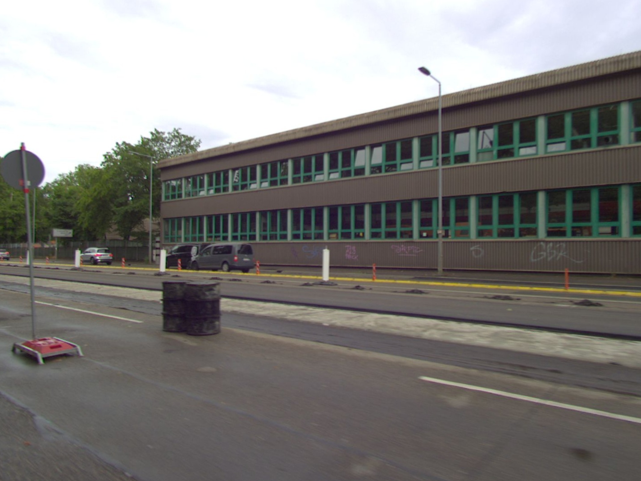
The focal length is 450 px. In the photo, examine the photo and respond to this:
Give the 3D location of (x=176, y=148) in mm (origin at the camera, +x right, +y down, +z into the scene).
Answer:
(-15866, -9831, 48723)

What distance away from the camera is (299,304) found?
11552mm

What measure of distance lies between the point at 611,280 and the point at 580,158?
611 cm

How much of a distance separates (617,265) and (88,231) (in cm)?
4933

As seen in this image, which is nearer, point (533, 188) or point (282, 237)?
point (533, 188)

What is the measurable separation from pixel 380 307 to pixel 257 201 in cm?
2822

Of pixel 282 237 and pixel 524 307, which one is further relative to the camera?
pixel 282 237

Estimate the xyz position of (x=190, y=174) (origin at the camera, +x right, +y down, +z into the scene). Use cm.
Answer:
(-1280, -630, 4349)

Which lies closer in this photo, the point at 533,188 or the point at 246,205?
the point at 533,188

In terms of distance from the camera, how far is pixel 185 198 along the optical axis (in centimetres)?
4438

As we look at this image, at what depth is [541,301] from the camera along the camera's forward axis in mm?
11406

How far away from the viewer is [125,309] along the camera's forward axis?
11839 mm

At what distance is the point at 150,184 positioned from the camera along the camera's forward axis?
47.1 m

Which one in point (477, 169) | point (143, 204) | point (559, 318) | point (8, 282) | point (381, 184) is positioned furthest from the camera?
point (143, 204)

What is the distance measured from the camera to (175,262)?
27878 millimetres

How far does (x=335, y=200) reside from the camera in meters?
32.5

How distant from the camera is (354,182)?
31.5 m

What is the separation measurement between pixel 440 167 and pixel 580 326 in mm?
20747

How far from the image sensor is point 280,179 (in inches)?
1423

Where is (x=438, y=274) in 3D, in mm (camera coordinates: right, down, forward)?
(6221, 1748, 24235)

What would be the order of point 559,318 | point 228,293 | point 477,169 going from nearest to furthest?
point 559,318 → point 228,293 → point 477,169

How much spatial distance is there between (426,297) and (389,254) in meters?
17.7

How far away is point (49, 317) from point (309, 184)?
25.2 meters
